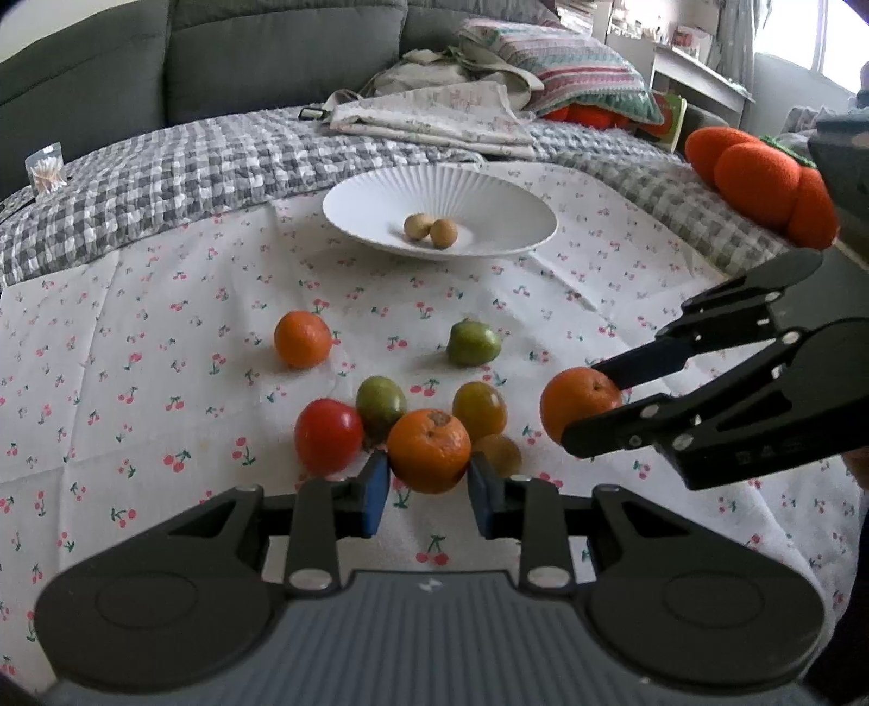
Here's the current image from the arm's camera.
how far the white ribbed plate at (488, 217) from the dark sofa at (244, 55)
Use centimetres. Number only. 77.8
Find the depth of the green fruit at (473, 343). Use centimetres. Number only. 24.5
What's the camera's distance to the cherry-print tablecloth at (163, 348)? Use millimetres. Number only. 254
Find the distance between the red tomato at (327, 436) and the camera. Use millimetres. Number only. 181
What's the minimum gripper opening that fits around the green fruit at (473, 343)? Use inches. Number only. 1.3
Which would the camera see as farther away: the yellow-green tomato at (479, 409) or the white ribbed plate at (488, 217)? white ribbed plate
